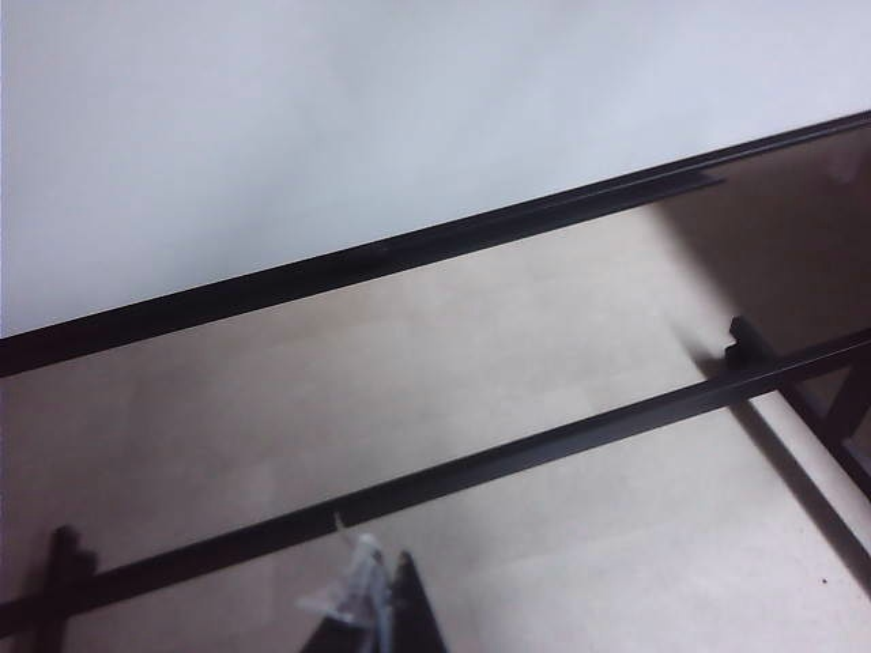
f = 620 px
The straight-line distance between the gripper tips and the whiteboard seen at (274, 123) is 36 centimetres.
